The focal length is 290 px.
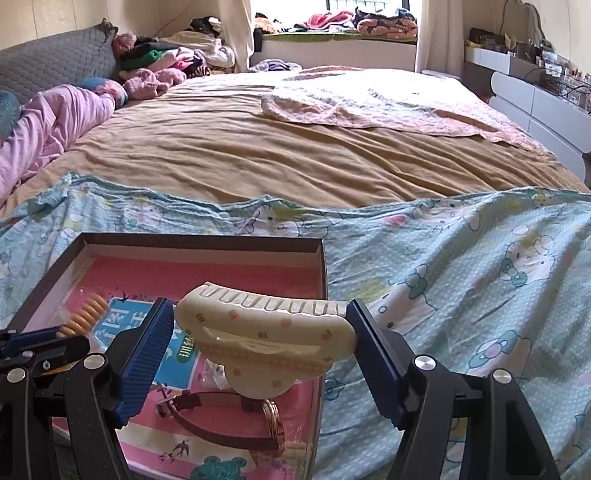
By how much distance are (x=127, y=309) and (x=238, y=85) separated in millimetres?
1165

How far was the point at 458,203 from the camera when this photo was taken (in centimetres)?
36.8

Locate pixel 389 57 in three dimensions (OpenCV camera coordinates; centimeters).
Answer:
(89.2, -160.3, 215.1)

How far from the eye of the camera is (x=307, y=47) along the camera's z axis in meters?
2.23

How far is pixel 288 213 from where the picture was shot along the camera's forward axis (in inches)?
14.30

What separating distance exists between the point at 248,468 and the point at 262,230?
254 mm

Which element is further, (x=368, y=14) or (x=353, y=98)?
(x=368, y=14)

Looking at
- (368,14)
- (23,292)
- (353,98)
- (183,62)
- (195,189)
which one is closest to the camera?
(23,292)

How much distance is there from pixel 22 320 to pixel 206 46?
89.10 inches

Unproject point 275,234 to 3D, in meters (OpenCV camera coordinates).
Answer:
(-0.024, -0.007, 0.339)

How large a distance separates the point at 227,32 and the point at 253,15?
0.29 m

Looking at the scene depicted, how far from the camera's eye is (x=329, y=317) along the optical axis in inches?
4.41

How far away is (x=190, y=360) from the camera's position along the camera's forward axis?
0.700ft

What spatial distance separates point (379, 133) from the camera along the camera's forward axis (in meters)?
0.58

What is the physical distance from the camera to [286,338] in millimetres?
113

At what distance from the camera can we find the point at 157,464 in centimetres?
14.3

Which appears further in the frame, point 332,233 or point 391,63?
point 391,63

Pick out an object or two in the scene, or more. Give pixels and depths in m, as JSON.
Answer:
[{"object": "tan cover", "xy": [262, 145], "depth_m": 0.564}]
